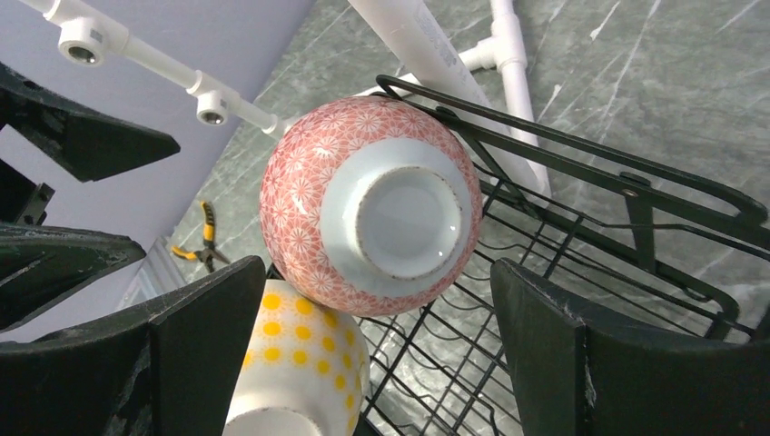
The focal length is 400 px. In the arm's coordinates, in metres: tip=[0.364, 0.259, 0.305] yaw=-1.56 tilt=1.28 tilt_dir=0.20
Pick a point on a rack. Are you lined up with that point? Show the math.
Rack: at (463, 367)
Spot straight below the gripper: (397, 272)
Error right in the image ≈ -0.083 m, after correcting for the viewing angle (in raw pixels, the point is right of the landing spot)
Error up in the image ≈ -0.039 m
Image right, in the arm's axes = (cos(yaw), sin(yaw)) = (cos(-1.56), sin(-1.56)) = (0.011, -1.000)
Image up, in the arm's axes = (-sin(yaw), cos(yaw)) = (1.000, 0.011)
Move = error right × image right + error up × image up = -0.083 × (0.011, -1.000) + (-0.039) × (1.000, 0.011) = (-0.040, 0.083) m
New position = tip + move = (0.364, 0.259) + (-0.040, 0.083) = (0.324, 0.342) m
Distance to move = √((-0.040)² + 0.083²) = 0.092 m
Lined up (within 0.02 m)? 0.092 ≥ 0.02, so no
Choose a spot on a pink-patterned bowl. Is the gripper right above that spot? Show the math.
Pink-patterned bowl: at (370, 195)
Spot straight below the gripper: (397, 272)
Error right in the image ≈ -0.001 m
Error up in the image ≈ 0.027 m
Image right, in the arm's axes = (cos(yaw), sin(yaw)) = (cos(-1.56), sin(-1.56)) = (0.011, -1.000)
Image up, in the arm's axes = (-sin(yaw), cos(yaw)) = (1.000, 0.011)
Move = error right × image right + error up × image up = -0.001 × (0.011, -1.000) + 0.027 × (1.000, 0.011) = (0.027, 0.001) m
New position = tip + move = (0.364, 0.259) + (0.027, 0.001) = (0.391, 0.260) m
Distance to move = √(0.027² + 0.001²) = 0.027 m
Lined up (within 0.02 m)? 0.027 ≥ 0.02, so no
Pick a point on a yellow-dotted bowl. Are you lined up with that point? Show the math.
Yellow-dotted bowl: at (303, 379)
Spot straight below the gripper: (397, 272)
Error right in the image ≈ -0.051 m
Error up in the image ≈ -0.041 m
Image right, in the arm's axes = (cos(yaw), sin(yaw)) = (cos(-1.56), sin(-1.56)) = (0.011, -1.000)
Image up, in the arm's axes = (-sin(yaw), cos(yaw)) = (1.000, 0.011)
Move = error right × image right + error up × image up = -0.051 × (0.011, -1.000) + (-0.041) × (1.000, 0.011) = (-0.042, 0.051) m
New position = tip + move = (0.364, 0.259) + (-0.042, 0.051) = (0.322, 0.310) m
Distance to move = √((-0.042)² + 0.051²) = 0.066 m
Lined up (within 0.02 m)? 0.066 ≥ 0.02, so no
